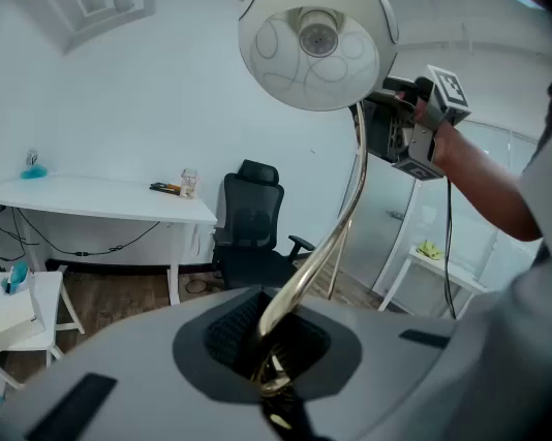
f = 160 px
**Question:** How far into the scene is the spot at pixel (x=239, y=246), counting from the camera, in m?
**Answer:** Depth: 1.128 m.

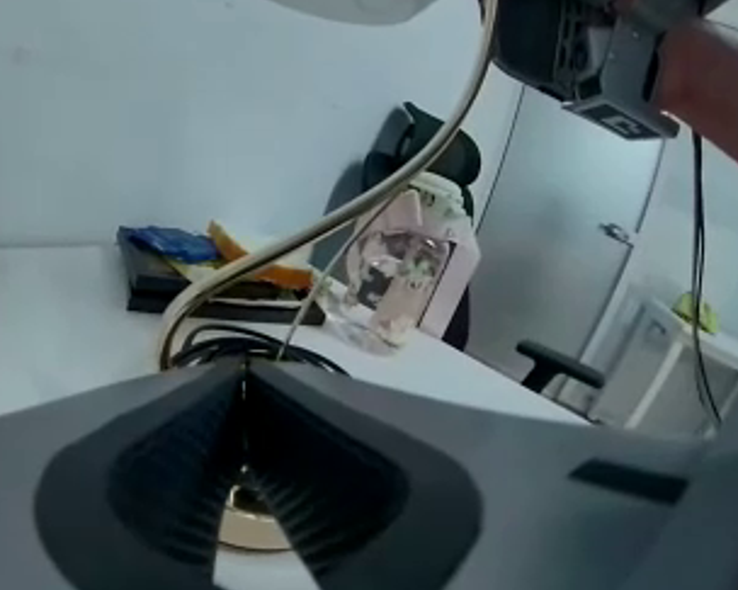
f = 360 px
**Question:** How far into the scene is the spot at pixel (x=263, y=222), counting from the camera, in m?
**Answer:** Depth: 0.582 m.

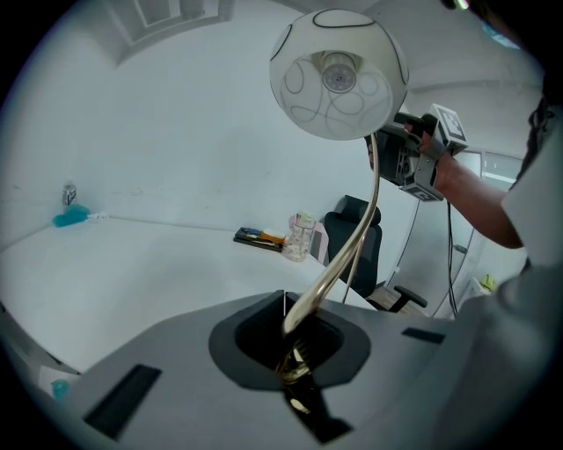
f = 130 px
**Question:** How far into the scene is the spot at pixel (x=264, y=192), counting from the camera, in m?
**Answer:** Depth: 0.654 m.

